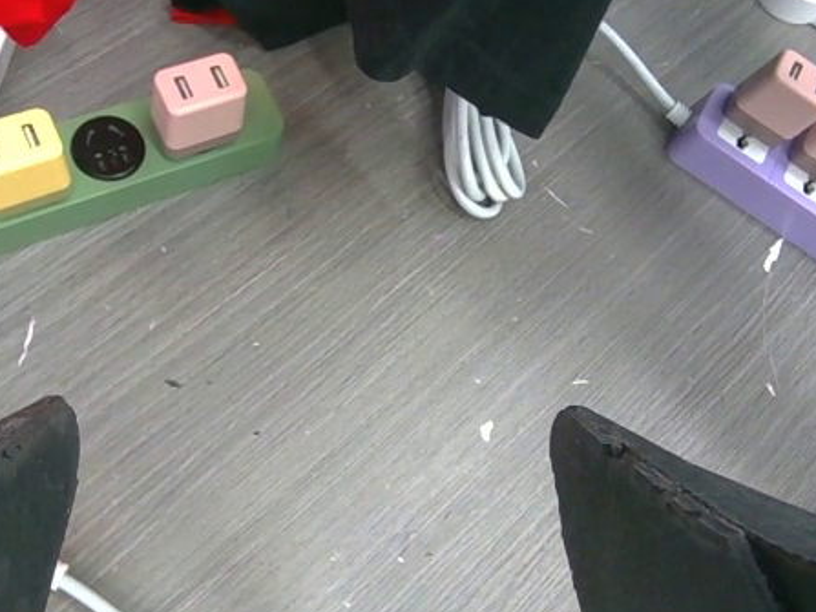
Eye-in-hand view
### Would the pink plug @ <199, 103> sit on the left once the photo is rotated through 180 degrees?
no

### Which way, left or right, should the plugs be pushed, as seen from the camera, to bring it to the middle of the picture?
left

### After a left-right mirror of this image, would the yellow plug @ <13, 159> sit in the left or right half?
right

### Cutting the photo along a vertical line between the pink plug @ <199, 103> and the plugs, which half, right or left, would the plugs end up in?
right

